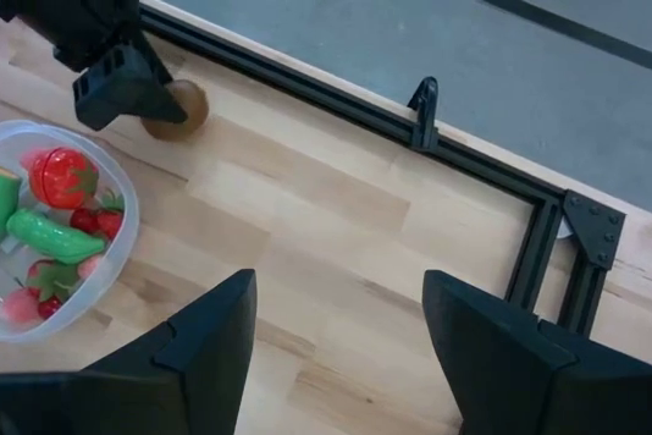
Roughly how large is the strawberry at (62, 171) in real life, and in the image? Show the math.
Physical size ≈ 5.3 cm
Edge pixels: (62, 147), (62, 208)
Apparent size = 208 − 147 = 61 px
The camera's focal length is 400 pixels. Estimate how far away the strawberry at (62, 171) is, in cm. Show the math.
Depth = focal length × physical size / apparent size = 400 × 5.3 / 61 = 34.8 cm
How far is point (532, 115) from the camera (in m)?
1.33
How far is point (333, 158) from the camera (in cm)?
40.1
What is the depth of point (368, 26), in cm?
138.0
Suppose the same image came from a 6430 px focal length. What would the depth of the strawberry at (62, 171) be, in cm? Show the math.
Depth = focal length × physical size / apparent size = 6430 × 5.3 / 61 = 558.7 cm
